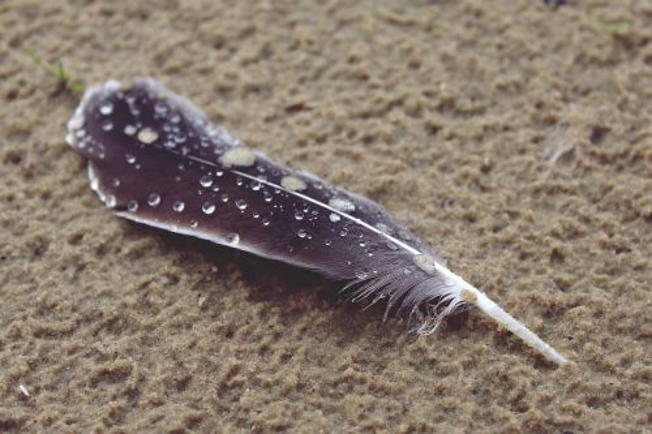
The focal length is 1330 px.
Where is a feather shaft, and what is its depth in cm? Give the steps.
Position in the image: (262, 203)
Opposite edges: (74, 114), (563, 360)
Size in pixels = √((563 − 74)² + (360 − 114)²) = 547 px
True size ≈ 8.5 cm
Depth = focal length × true size ÷ size in pixels = 1330 × 8.5 ÷ 547 = 20.7 cm
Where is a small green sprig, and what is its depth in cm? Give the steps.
Position in the image: (58, 74)
Opposite edges: (26, 51), (81, 93)
Size in pixels = √((81 − 26)² + (93 − 51)²) = 69 px
True size ≈ 1.2 cm
Depth = focal length × true size ÷ size in pixels = 1330 × 1.2 ÷ 69 = 23.1 cm
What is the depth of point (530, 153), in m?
0.220
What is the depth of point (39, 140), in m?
0.225
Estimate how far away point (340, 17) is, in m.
0.246
